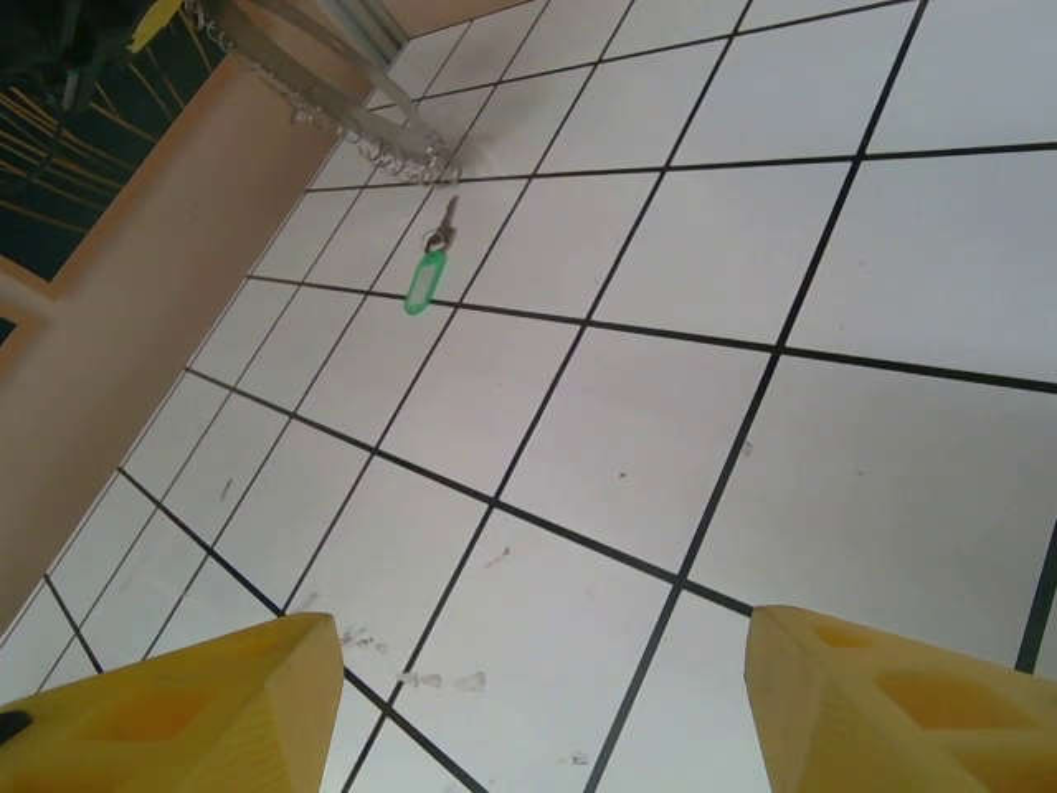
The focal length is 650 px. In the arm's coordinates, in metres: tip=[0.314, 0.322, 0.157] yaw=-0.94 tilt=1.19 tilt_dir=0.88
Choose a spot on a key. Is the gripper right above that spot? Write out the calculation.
Key: pixel (430, 275)
Where the gripper would land: (804, 772)
Gap right in the picture ≈ -0.159 m
Gap up in the picture ≈ 0.299 m
Picture right, in the arm's axes = (cos(yaw), sin(yaw)) = (cos(-0.94), sin(-0.94)) = (0.590, -0.808)
Picture up, in the arm's axes = (-sin(yaw), cos(yaw)) = (0.808, 0.590)
Move = gap right × picture right + gap up × picture up = -0.159 × (0.590, -0.808) + 0.299 × (0.808, 0.590) = (0.148, 0.305) m
New position = tip + move = (0.314, 0.322) + (0.148, 0.305) = (0.462, 0.627) m
Distance to move = √(0.148² + 0.305²) = 0.339 m
Lined up (within 0.02 m)? 0.339 ≥ 0.02, so no
